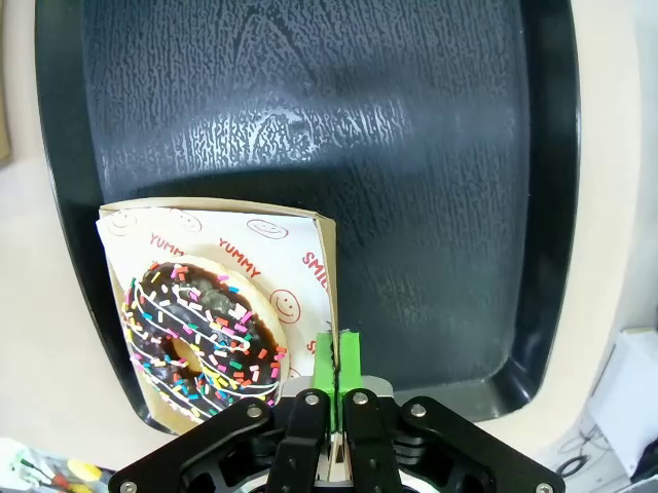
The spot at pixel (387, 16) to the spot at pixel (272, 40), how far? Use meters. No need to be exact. 0.06
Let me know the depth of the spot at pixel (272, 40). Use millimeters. 164
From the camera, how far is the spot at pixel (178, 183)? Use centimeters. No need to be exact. 19
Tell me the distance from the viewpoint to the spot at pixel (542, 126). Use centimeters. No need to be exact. 17
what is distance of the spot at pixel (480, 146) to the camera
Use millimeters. 184
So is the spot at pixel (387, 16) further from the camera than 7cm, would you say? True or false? true
